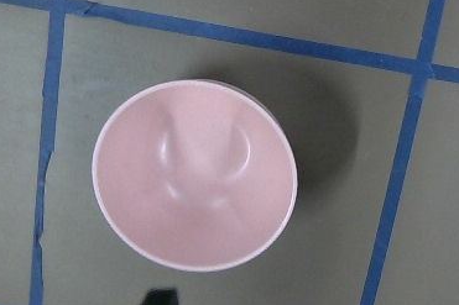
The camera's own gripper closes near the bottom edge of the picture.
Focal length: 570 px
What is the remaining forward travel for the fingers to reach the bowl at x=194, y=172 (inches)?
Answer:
Looking down the gripper's axis, the fingertips are behind the bowl at x=194, y=172 by 9 inches.
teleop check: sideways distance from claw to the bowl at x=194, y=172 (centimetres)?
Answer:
Relative to the jaws, the side-to-side position of the bowl at x=194, y=172 is 9 centimetres to the left.
